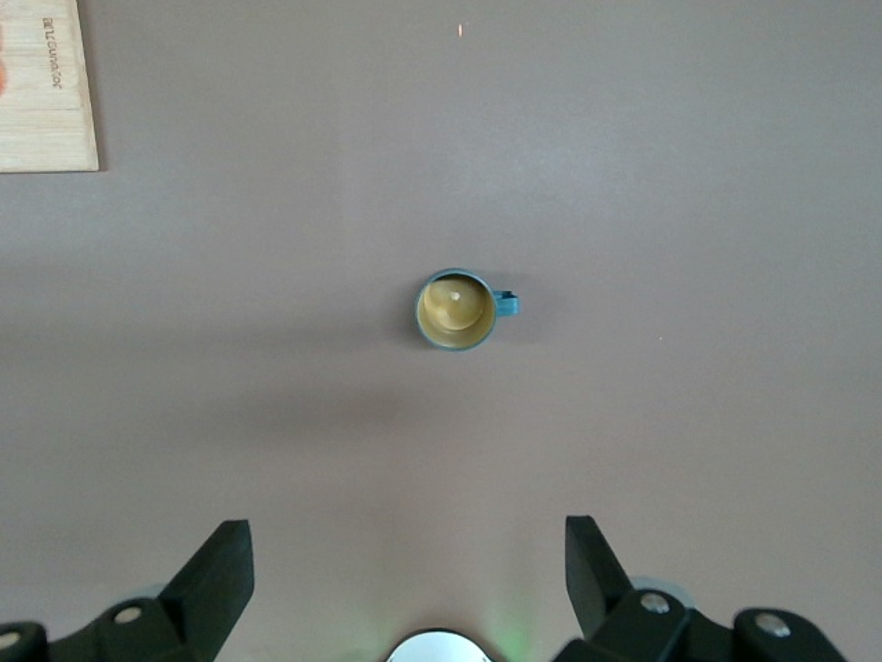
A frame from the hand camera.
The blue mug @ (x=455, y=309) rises 3.8cm from the table.
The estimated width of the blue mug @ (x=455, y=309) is 9.3cm.
